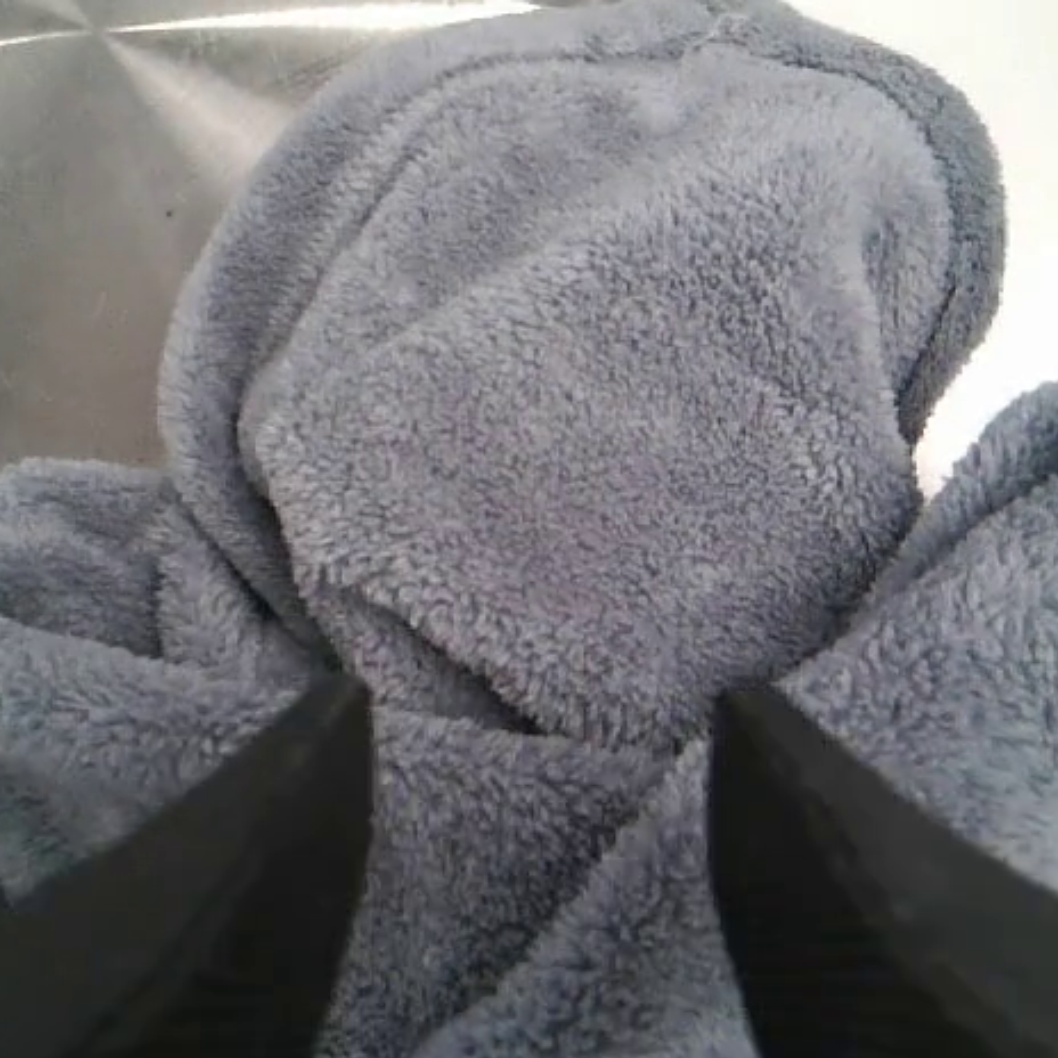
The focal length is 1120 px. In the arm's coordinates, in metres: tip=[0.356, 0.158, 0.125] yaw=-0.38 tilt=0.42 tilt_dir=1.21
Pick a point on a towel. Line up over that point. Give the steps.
Towel: pixel (571, 336)
Spot straight below the gripper: (535, 763)
Error right in the image ≈ 0.005 m
Error up in the image ≈ 0.065 m
Image right, in the arm's axes = (cos(yaw), sin(yaw)) = (cos(-0.38), sin(-0.38)) = (0.929, -0.371)
Image up, in the arm's axes = (-sin(yaw), cos(yaw)) = (0.371, 0.929)
Move = error right · image right + error up · image up = 0.005 · (0.929, -0.371) + 0.065 · (0.371, 0.929) = (0.029, 0.059) m
Target = tip + move = (0.356, 0.158) + (0.029, 0.059) = (0.385, 0.217) m
Length of the move = √(0.029² + 0.059²) = 0.066 m
Already lined up (within 0.02 m)? 0.066 ≥ 0.02, so no
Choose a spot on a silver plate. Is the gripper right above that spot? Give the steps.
Silver plate: pixel (19, 165)
Spot straight below the gripper: (535, 763)
Error right in the image ≈ -0.122 m
Error up in the image ≈ 0.119 m
Image right, in the arm's axes = (cos(yaw), sin(yaw)) = (cos(-0.38), sin(-0.38)) = (0.929, -0.371)
Image up, in the arm's axes = (-sin(yaw), cos(yaw)) = (0.371, 0.929)
Move = error right · image right + error up · image up = -0.122 · (0.929, -0.371) + 0.119 · (0.371, 0.929) = (-0.069, 0.156) m
Target = tip + move = (0.356, 0.158) + (-0.069, 0.156) = (0.287, 0.314) m
Length of the move = √((-0.069)² + 0.156²) = 0.171 m
Lined up (within 0.02 m)? 0.171 ≥ 0.02, so no
